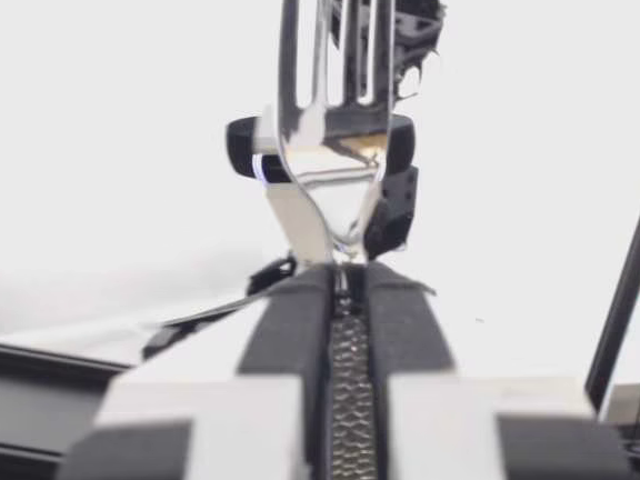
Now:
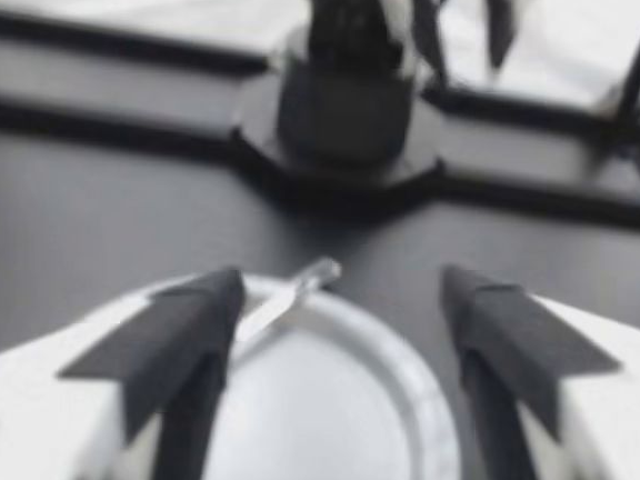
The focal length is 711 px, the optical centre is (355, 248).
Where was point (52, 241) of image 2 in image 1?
out of view
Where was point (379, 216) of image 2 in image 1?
out of view
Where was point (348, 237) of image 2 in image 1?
out of view
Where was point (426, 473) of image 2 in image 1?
out of view
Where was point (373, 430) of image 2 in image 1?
out of view
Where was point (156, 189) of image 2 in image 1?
out of view
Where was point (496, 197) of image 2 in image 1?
out of view
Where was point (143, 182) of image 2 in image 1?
out of view
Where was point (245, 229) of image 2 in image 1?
out of view
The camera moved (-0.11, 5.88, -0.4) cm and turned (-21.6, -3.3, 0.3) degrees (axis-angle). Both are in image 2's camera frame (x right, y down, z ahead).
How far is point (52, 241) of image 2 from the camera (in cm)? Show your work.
Match in image 1: out of view, so can't triangulate
Depth by eye ≈ 49.2 cm
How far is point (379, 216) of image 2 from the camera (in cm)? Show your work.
Match in image 1: out of view, so can't triangulate
Depth by eye ≈ 57.4 cm
